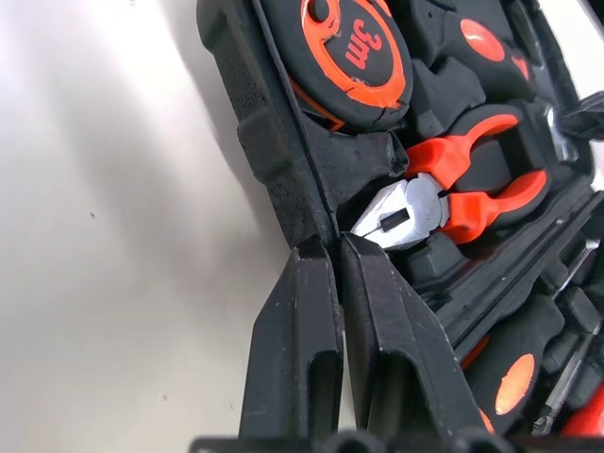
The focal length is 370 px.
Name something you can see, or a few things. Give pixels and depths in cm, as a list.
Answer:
- pliers (452, 194): 13.5 cm

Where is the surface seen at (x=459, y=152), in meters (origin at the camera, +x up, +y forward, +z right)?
(0.028, 0.138, 0.058)

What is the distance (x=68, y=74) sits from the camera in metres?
0.10

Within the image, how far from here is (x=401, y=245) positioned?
0.12 metres

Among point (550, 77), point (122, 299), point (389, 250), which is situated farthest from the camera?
point (550, 77)

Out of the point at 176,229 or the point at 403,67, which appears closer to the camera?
the point at 176,229

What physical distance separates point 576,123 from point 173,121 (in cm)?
22.7

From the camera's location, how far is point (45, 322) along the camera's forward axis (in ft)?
0.28

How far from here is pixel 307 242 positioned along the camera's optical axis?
0.312ft

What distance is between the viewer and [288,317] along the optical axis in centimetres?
6.7

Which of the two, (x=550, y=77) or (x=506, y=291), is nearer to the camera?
(x=506, y=291)

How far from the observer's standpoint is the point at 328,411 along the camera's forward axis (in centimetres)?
6.2

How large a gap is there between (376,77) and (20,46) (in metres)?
0.10

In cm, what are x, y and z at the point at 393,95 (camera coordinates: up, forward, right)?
(4.4, 12.3, 3.0)

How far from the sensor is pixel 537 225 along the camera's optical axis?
160 millimetres

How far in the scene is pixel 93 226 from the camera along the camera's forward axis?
0.10m

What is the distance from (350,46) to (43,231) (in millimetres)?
99

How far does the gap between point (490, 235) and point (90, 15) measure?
159 millimetres
